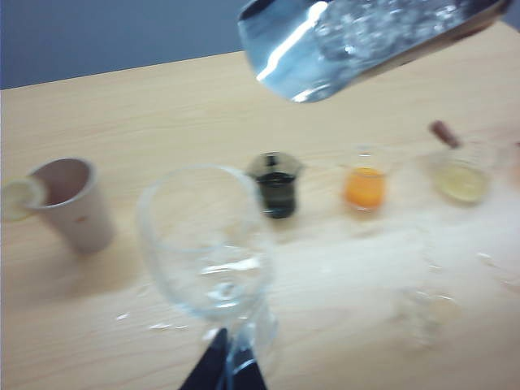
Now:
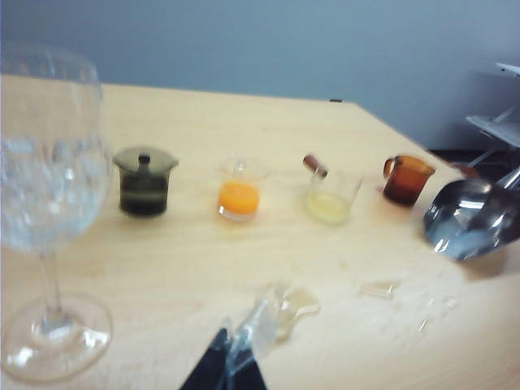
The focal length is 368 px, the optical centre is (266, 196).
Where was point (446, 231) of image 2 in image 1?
out of view
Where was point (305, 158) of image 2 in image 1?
[433, 127]
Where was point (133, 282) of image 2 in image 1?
[285, 291]
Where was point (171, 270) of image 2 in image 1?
[313, 276]
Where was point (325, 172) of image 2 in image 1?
[458, 143]
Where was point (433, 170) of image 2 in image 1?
out of view
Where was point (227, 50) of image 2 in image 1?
out of view
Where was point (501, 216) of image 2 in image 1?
out of view
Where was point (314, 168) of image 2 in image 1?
[445, 139]
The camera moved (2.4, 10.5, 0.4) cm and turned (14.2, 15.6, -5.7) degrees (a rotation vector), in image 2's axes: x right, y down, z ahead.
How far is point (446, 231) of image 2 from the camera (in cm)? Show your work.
Same point in image 1: out of view, so can't triangulate
Estimated depth ≈ 48.8 cm
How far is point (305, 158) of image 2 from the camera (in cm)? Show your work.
Same point in image 1: (433, 127)
Lens distortion: small
Corrected for the turn = (433, 127) rotated by (-14.2, -15.6, 5.7) degrees = (323, 232)
Shift in y = 232 - 158 = 74 px
Pixels from centre = 232 - 196 = 36 px
Depth = (focal length * move down - pixels from centre * move ahead) / shift = (368 * 10.5 - 36 * 0.4) / 74 = (3864 - 14.4) / 74 = 3849.6 / 74 = 52.0 cm
